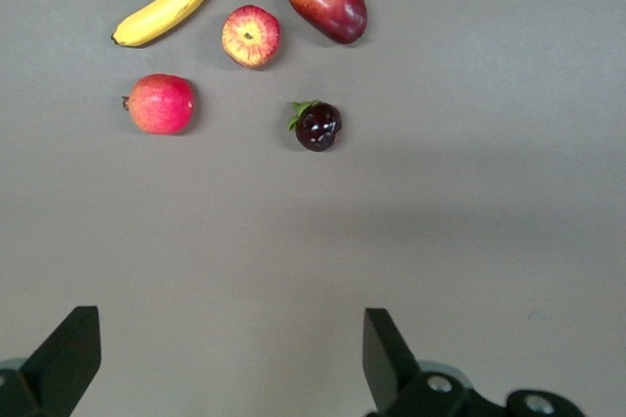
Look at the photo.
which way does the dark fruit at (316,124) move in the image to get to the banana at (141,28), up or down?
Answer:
Up
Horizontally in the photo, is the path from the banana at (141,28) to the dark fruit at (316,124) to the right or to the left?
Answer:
Right
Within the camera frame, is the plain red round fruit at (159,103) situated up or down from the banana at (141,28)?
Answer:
Down
